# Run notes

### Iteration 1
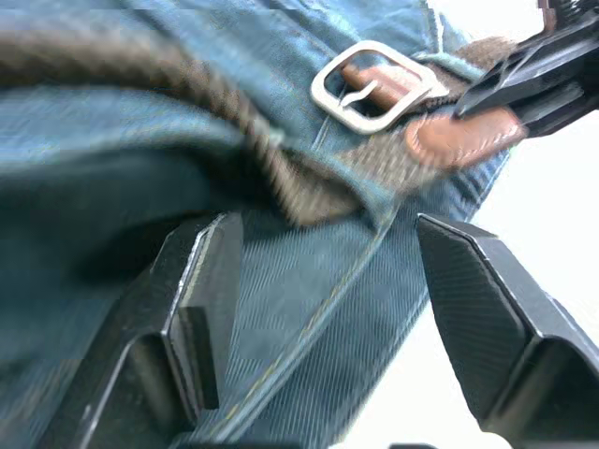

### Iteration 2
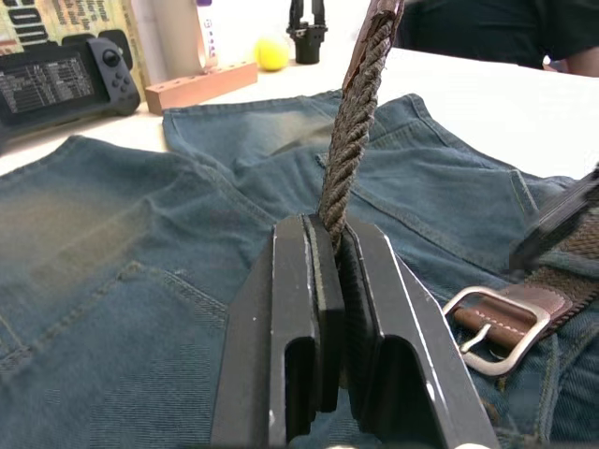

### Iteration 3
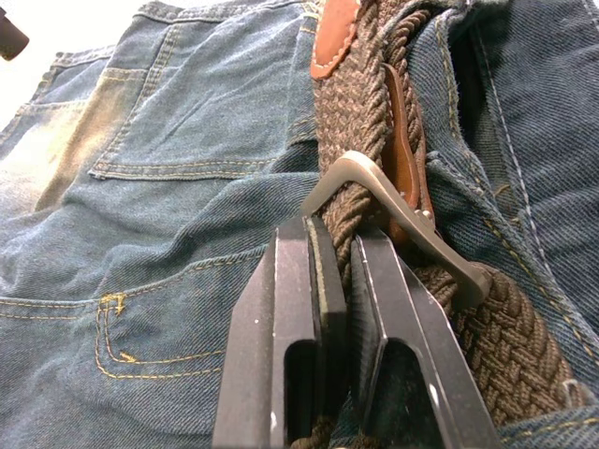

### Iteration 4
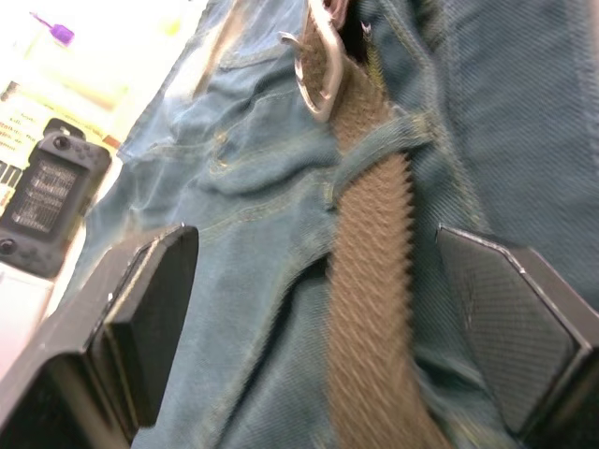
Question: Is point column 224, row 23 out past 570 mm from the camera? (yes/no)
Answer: no

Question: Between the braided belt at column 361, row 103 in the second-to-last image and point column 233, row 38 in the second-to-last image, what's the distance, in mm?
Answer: 208 mm

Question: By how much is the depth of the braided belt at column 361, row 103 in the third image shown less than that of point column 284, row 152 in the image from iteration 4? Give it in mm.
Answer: 99 mm

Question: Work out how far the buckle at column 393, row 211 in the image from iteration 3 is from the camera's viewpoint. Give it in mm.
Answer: 78 mm

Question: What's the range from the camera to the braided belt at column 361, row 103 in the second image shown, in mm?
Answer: 81 mm

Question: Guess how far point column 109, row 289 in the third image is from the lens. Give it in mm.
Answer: 185 mm

